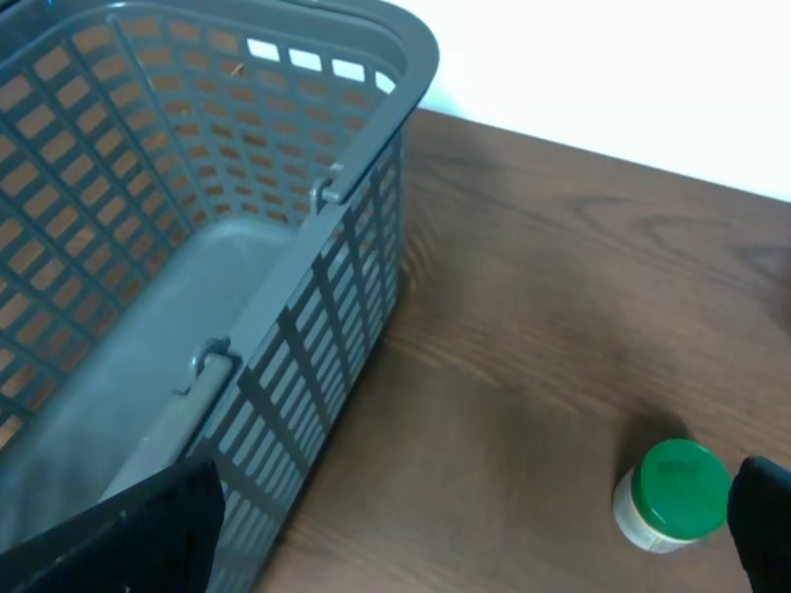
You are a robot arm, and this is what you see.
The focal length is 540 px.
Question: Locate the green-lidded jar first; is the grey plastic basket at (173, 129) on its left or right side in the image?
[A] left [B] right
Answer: [A] left

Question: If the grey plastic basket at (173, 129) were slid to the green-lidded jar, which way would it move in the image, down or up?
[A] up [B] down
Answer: [B] down

